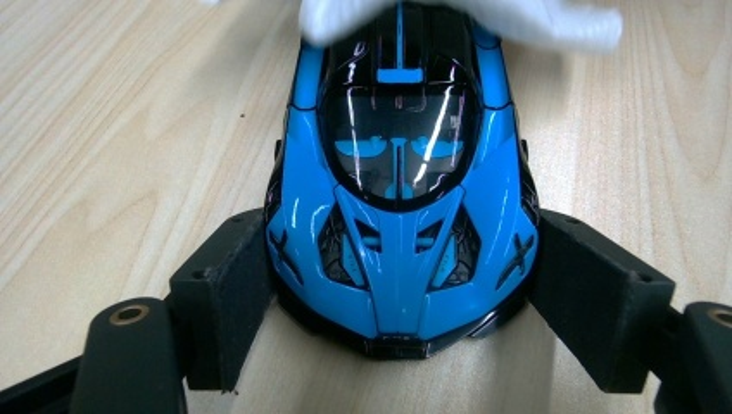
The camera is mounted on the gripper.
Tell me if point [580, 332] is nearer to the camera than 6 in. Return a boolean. True
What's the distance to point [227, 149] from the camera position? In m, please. About 0.130 m
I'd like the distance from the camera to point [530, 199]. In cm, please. About 8.3 cm
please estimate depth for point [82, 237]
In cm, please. About 11.9 cm
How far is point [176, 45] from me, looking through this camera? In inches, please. About 6.1 in
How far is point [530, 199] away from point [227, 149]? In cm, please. About 9.9 cm
